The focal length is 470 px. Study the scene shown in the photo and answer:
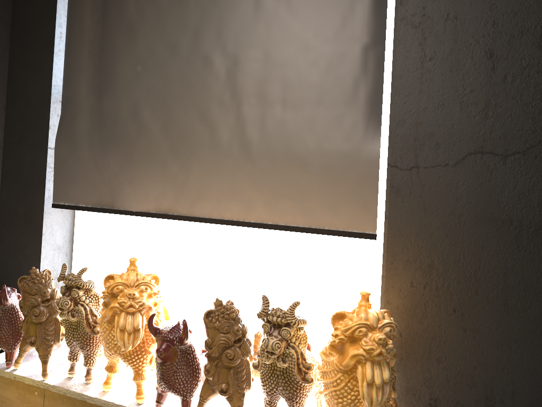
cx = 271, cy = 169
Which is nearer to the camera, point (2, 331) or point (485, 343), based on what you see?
point (485, 343)

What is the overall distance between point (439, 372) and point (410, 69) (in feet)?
4.32

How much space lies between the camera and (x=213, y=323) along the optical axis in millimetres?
1910

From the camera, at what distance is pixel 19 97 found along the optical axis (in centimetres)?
333

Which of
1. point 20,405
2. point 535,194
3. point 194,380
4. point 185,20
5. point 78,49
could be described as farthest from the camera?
point 78,49

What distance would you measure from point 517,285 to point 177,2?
236 cm

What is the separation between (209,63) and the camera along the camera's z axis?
275 cm

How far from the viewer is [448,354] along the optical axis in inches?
78.2

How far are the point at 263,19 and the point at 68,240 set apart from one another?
212 centimetres

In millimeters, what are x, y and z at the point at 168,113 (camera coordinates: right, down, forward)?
(-619, -337, 2831)

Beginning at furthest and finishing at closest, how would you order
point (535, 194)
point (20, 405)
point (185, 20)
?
point (185, 20)
point (20, 405)
point (535, 194)

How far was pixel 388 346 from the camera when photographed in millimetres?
1634

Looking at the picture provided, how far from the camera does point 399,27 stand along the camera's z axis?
2.12 metres

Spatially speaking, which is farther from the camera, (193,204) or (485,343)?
(193,204)

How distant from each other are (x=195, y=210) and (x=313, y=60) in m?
1.09

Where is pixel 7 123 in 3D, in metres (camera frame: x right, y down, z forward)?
(-1.89, -0.33, 3.36)

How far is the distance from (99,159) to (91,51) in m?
0.72

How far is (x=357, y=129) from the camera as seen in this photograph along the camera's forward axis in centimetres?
239

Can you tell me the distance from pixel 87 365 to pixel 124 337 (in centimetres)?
42

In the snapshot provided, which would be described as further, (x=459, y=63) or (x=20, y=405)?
(x=20, y=405)

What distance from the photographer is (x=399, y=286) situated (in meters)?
2.07

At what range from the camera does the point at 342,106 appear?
2430 millimetres

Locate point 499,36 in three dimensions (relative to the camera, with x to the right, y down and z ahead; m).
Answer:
(0.96, -0.56, 1.96)
